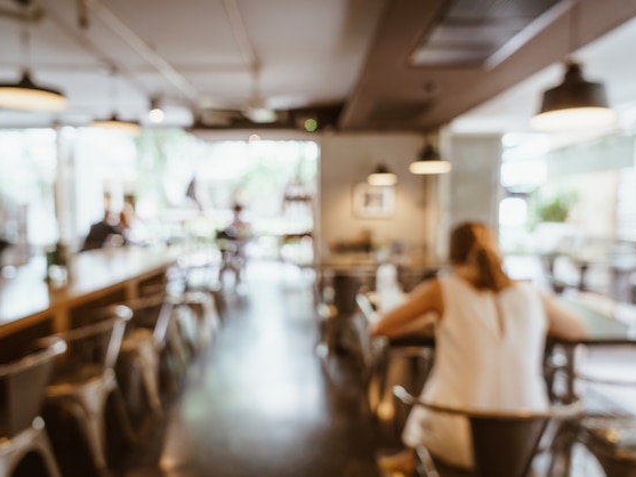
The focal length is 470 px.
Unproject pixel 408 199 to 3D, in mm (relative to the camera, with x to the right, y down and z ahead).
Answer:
(1584, -694, 8322)

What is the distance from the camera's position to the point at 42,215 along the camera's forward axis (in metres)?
8.77

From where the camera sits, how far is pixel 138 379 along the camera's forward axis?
3920 millimetres

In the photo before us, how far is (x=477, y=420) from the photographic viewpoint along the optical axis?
127 centimetres

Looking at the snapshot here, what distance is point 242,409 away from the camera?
336 cm

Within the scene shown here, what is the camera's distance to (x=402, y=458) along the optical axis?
1895 millimetres

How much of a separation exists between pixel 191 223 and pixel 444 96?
7928 millimetres

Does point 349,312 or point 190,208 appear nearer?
point 349,312

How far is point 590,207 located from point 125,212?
27.8ft

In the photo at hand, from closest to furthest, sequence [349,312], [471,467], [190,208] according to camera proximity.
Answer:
[471,467], [349,312], [190,208]

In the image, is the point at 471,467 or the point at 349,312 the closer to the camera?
the point at 471,467

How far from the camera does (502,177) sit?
861 centimetres

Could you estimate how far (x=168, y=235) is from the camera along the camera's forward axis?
10.3 metres

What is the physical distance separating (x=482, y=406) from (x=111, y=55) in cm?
494

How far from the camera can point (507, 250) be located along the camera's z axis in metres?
9.99

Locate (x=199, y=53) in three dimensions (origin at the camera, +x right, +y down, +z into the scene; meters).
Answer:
(-1.26, -1.96, 4.94)

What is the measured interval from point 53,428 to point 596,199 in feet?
29.5

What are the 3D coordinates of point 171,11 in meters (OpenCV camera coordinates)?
(-1.18, -1.83, 3.76)

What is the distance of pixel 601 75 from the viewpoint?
17.2 feet

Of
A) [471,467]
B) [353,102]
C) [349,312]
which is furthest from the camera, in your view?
[353,102]

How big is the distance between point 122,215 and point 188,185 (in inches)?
126

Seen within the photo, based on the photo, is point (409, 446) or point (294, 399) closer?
point (409, 446)

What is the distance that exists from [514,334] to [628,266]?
17.9 ft
